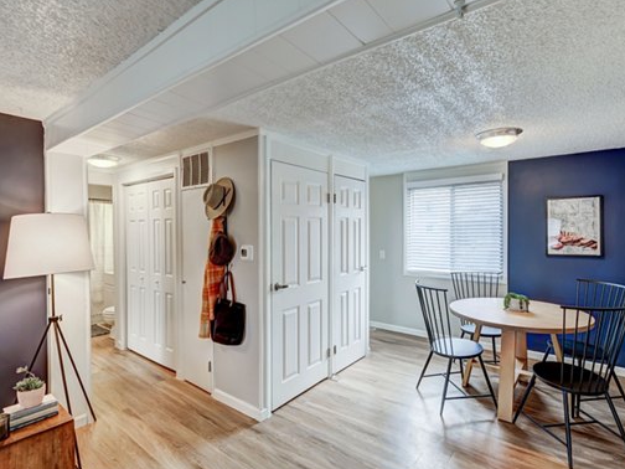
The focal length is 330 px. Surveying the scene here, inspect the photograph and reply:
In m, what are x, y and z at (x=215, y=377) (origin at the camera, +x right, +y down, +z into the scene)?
(-0.84, 1.25, 2.94)

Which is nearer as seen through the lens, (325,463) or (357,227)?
(325,463)

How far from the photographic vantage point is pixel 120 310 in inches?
166

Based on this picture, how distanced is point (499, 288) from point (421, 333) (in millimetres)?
1185

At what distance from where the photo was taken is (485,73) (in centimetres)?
164

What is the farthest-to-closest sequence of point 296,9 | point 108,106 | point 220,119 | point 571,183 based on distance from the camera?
point 571,183 > point 220,119 > point 108,106 > point 296,9

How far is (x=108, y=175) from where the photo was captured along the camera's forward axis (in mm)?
4225

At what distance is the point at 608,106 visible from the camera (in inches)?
80.3

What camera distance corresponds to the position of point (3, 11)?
4.24ft

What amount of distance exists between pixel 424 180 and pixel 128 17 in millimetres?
3740

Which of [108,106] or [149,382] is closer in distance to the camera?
[108,106]

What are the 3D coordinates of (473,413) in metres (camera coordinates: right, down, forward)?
(1.28, 1.42, 2.55)

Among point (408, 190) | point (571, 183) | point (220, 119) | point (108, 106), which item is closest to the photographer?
point (108, 106)

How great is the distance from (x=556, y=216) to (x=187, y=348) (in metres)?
4.07

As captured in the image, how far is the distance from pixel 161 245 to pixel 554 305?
3923 millimetres

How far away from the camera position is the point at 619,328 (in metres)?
2.07

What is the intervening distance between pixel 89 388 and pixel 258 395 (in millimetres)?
1314

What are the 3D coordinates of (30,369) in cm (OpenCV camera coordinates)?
(-188, 90, 233)

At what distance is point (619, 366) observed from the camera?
315 centimetres

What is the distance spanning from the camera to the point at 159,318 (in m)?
3.70

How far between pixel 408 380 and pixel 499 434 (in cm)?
97

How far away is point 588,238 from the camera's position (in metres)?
3.28

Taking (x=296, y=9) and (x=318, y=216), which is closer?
(x=296, y=9)
